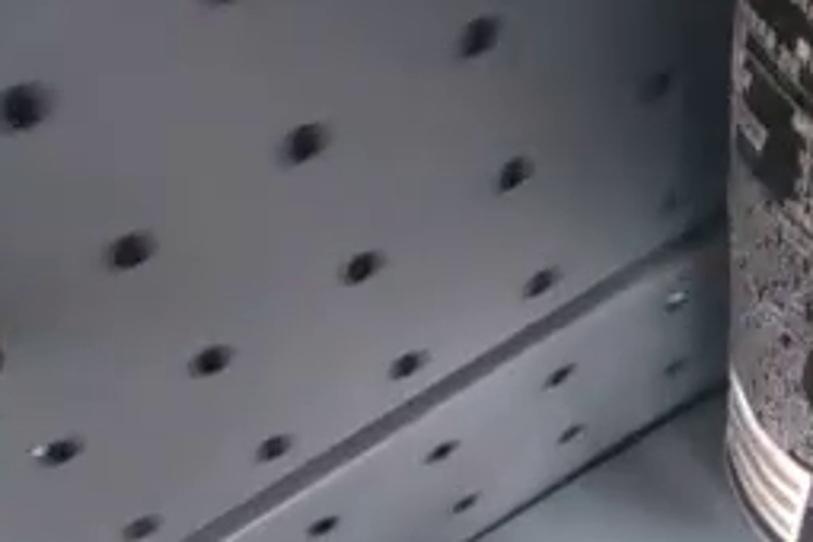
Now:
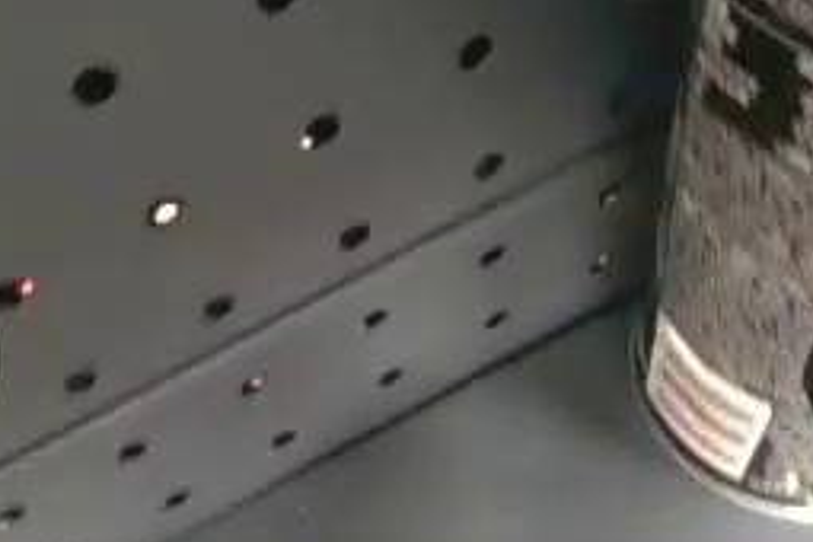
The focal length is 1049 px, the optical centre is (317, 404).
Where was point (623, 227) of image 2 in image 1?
[696, 328]
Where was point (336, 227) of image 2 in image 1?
[389, 357]
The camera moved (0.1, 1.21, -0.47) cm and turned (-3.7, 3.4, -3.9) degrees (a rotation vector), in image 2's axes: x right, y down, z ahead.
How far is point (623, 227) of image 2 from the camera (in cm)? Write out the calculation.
Same point in image 1: (696, 328)
Lens distortion: small
With the camera's turn undone = (696, 328) rotated by (3.7, -3.4, 3.9) degrees = (636, 285)
Parallax in y = 285 - 227 = 58 px
Pixels from centre = 285 - 404 = -119 px
Depth = (focal length · move down - pixels from centre · move ahead) / parallax = (1049 · 1.21 - (-119) · (-0.47)) / 58 = (1269.29 - 55.93) / 58 = 1213.36 / 58 = 20.9 cm
